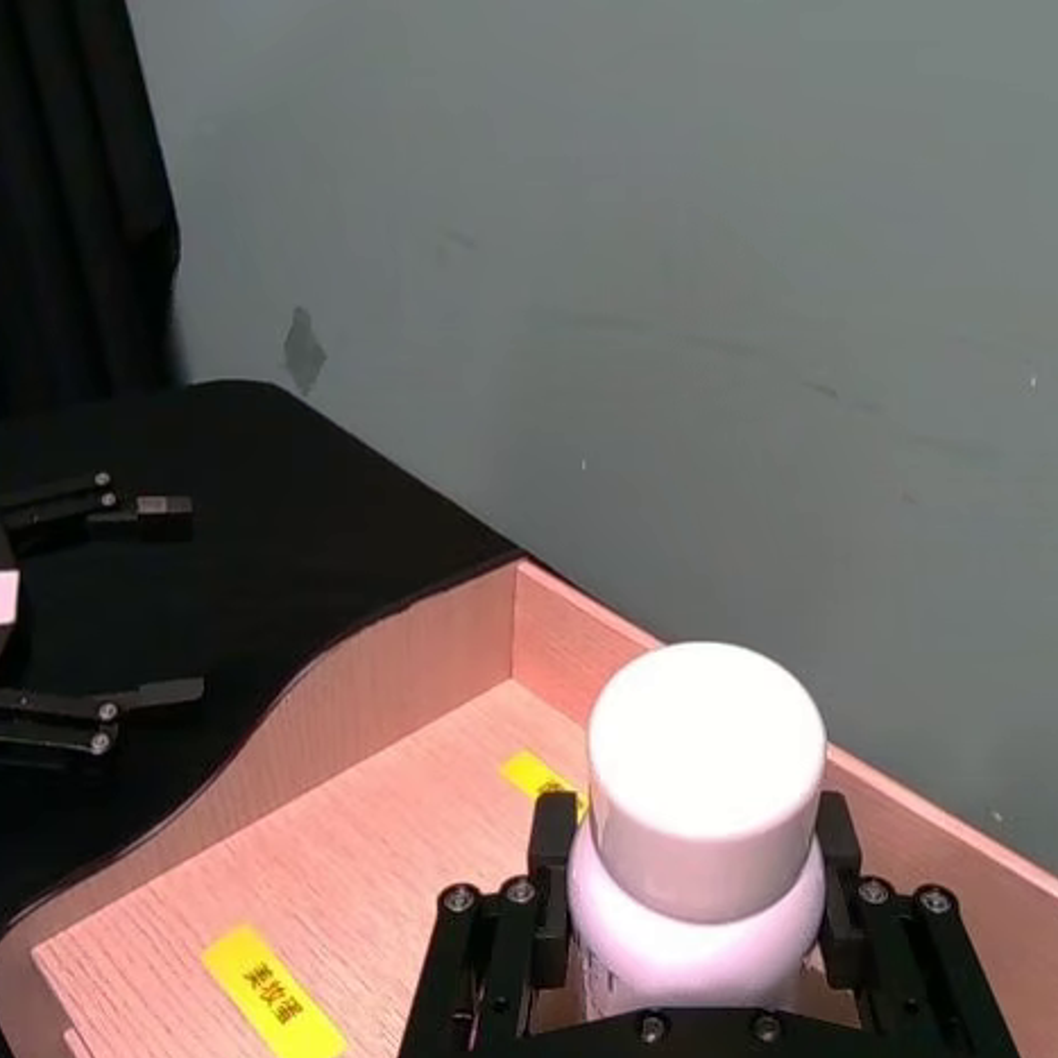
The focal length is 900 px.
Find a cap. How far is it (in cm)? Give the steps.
Pixel: (707, 737)
Endpoints: (707, 644), (707, 920)
Size in the image = 920 - 644 = 276 px
True size ≈ 3.9 cm
Distance = focal length × true size / size in the image = 900 × 3.9 / 276 = 12.7 cm
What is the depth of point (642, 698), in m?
0.13
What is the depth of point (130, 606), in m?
0.50
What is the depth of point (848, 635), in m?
0.44
